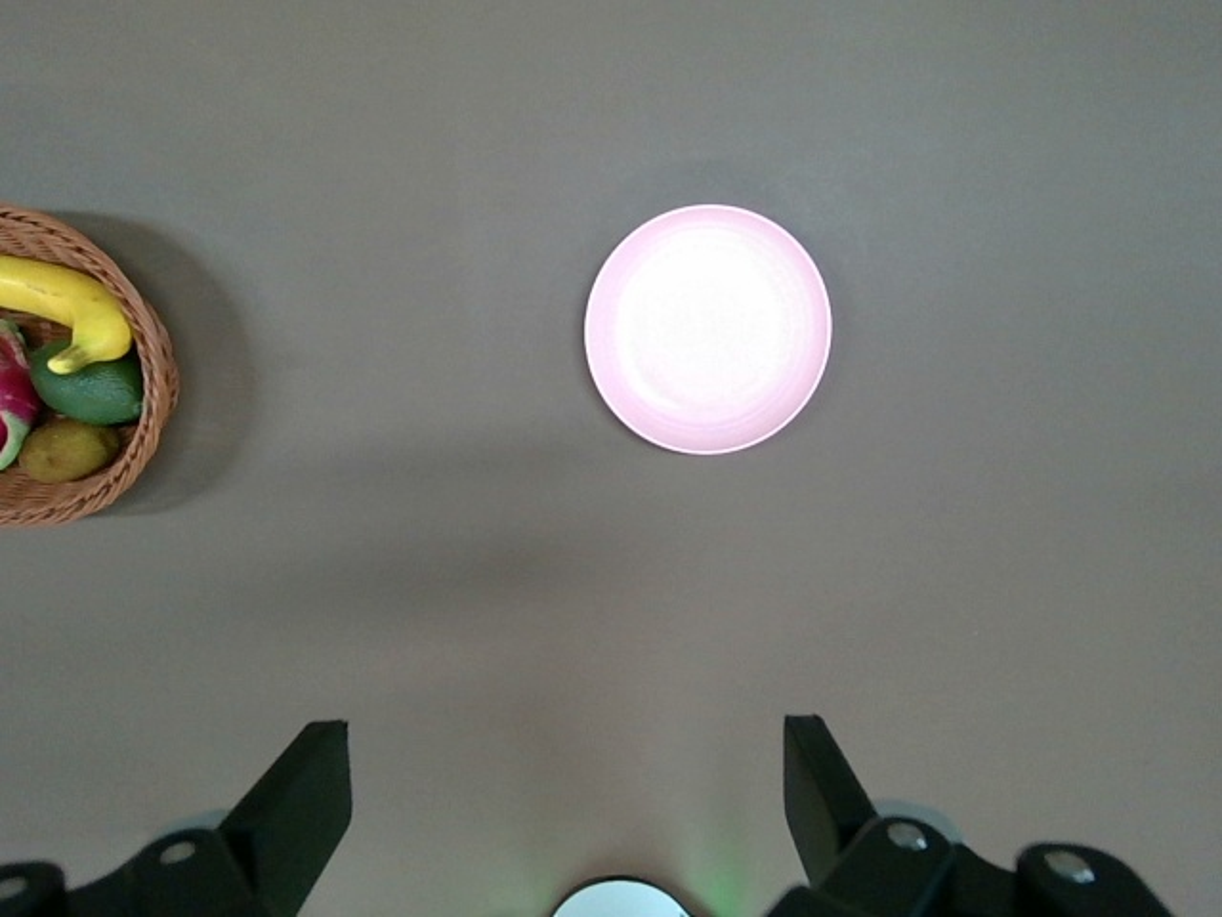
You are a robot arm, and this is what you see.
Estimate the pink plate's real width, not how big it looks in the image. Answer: Maybe 0.201 meters.
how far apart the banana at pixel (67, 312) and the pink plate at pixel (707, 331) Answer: Just about 0.478 meters.
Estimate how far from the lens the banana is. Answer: Somewhere near 0.530 meters.
